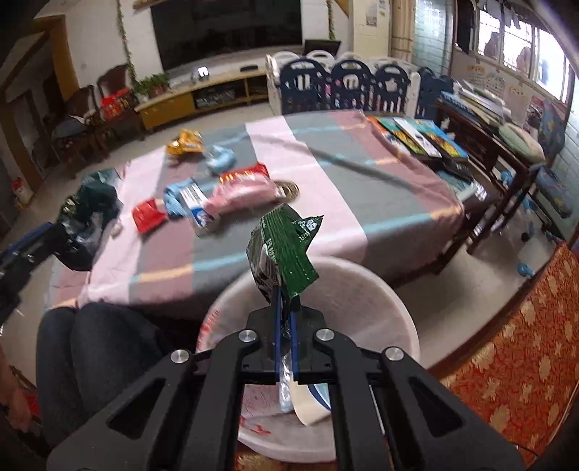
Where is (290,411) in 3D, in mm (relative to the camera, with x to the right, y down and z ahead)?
(7, 295, 288)

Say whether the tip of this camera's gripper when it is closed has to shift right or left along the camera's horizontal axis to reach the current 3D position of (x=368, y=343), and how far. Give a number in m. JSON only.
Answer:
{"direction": "right", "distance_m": 0.125}

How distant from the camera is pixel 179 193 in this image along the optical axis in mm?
424

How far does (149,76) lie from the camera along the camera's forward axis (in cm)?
174.3

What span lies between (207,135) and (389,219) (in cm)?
59.3

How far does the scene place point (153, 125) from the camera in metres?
1.90

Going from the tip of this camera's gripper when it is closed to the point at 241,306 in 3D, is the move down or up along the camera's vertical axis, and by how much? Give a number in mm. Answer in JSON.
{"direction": "down", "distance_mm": 65}

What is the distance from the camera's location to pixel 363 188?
42.1 cm

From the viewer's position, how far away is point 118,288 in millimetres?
295

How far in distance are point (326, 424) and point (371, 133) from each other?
0.70 meters

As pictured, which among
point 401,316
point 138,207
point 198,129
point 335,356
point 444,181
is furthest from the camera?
point 198,129

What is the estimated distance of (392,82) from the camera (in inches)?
52.84

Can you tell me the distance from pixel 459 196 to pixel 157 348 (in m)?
0.68

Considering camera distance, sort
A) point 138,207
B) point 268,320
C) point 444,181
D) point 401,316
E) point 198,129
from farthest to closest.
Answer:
point 198,129, point 444,181, point 138,207, point 401,316, point 268,320

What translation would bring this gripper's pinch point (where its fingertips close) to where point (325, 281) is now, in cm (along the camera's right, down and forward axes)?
(5.8, 3.4, 20.1)

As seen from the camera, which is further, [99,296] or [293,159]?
[293,159]

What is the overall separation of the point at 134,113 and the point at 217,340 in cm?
254.2

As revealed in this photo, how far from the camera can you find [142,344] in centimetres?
25.9

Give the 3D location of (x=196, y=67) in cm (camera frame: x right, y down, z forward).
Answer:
(-104.7, -193.7, 187.8)

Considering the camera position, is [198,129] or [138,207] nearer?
[138,207]

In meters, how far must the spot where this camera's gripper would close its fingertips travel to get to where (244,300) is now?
0.19

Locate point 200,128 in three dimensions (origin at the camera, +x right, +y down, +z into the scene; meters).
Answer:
(-0.839, -1.035, 1.872)

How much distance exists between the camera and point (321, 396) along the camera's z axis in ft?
0.88

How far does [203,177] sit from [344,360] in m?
0.51

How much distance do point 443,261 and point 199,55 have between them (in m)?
2.87

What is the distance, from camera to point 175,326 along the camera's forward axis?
33.2 cm

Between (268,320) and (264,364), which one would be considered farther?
(268,320)
